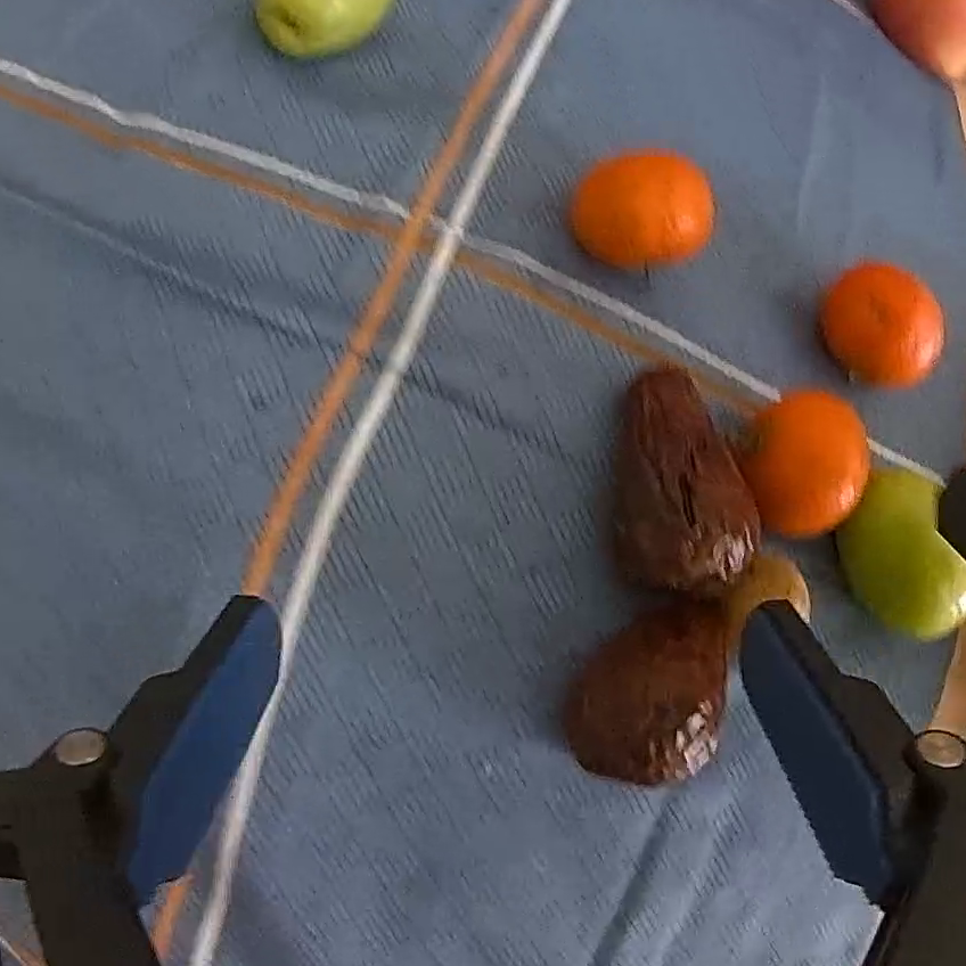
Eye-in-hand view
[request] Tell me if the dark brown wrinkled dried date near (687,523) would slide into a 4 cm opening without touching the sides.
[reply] Yes
